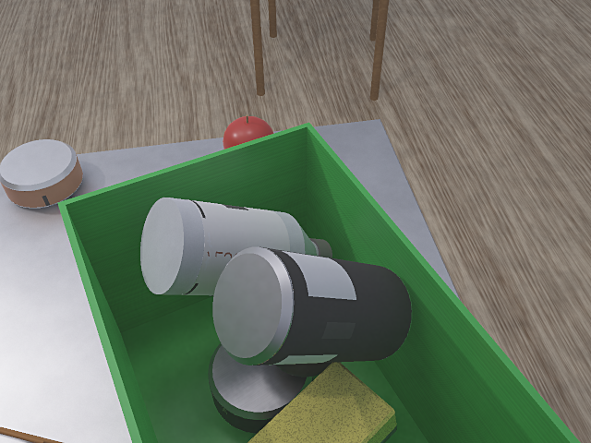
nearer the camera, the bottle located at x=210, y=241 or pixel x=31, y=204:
the bottle located at x=210, y=241
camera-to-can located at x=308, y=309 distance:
31 cm
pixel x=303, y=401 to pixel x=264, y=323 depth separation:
8 cm
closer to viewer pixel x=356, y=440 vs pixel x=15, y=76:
pixel x=356, y=440
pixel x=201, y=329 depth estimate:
53 cm
